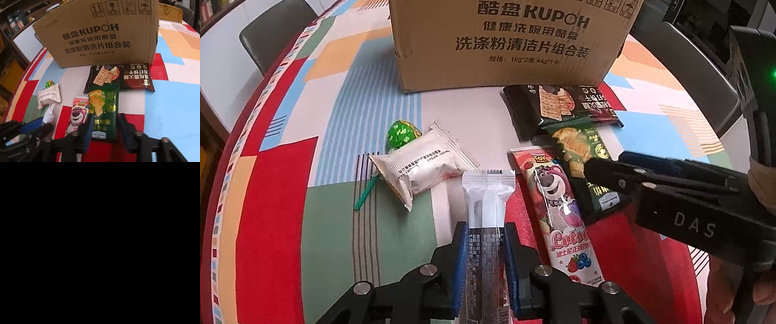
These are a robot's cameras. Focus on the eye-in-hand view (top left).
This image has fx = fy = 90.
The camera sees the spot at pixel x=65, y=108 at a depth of 16.8 centimetres.
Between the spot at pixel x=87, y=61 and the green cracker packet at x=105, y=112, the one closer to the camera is the green cracker packet at x=105, y=112.
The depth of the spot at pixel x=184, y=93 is 11.7 centimetres.
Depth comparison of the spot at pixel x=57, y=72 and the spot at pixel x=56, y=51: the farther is the spot at pixel x=57, y=72.
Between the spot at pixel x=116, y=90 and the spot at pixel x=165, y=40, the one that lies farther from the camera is the spot at pixel x=165, y=40.
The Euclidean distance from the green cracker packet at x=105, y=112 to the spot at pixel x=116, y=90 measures 3.6 centimetres.
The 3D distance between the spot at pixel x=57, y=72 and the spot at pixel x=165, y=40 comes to 33.8 centimetres.
